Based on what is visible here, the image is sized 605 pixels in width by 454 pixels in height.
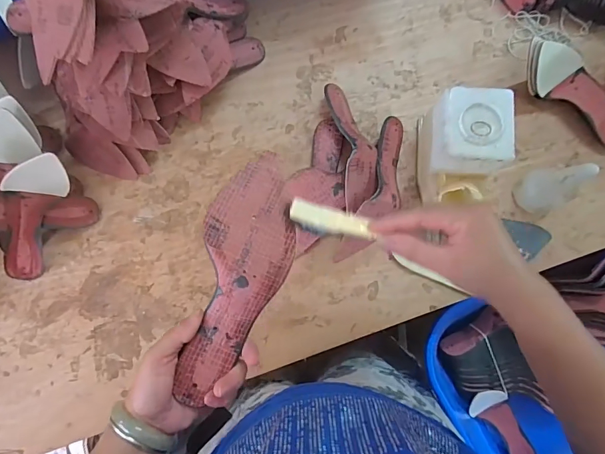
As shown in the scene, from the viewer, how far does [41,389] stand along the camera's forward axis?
2.043ft

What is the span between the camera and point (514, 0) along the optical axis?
72.4 cm

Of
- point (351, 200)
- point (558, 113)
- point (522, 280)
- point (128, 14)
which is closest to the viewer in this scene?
point (522, 280)

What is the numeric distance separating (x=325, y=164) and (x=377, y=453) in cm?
46.6

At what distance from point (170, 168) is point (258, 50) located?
274 mm

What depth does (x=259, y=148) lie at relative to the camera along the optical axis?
2.287 feet

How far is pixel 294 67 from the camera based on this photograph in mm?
721

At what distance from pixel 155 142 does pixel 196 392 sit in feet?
1.496

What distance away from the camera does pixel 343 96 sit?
69.5cm

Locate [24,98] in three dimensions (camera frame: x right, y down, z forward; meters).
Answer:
(-0.510, -0.235, 0.684)

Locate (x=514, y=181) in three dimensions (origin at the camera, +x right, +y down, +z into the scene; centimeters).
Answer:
(36.9, -7.9, 68.5)

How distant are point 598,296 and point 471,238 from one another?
72.2 centimetres

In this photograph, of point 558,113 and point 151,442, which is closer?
point 151,442

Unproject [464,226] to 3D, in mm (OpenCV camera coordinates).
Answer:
(127, 0, 308)

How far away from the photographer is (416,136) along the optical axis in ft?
2.303

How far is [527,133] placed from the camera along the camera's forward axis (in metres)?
0.710

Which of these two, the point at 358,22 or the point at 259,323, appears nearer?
the point at 259,323

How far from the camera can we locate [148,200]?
2.230 feet

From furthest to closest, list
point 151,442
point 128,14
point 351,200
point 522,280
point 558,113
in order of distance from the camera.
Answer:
point 558,113 > point 351,200 > point 128,14 > point 151,442 > point 522,280

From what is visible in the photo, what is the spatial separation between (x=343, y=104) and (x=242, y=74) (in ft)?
0.657

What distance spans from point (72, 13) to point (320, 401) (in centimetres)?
51.9

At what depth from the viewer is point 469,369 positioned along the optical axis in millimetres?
877

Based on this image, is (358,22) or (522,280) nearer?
(522,280)
